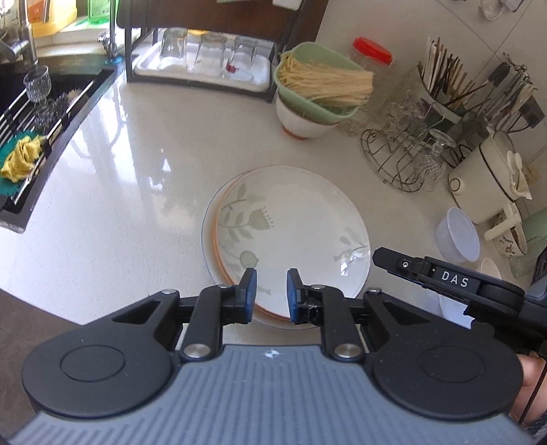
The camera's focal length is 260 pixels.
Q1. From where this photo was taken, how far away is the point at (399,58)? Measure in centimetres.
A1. About 48.5 centimetres.

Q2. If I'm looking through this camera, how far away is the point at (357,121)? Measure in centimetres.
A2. About 45.9 centimetres.

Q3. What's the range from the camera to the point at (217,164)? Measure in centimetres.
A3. About 35.8 centimetres.

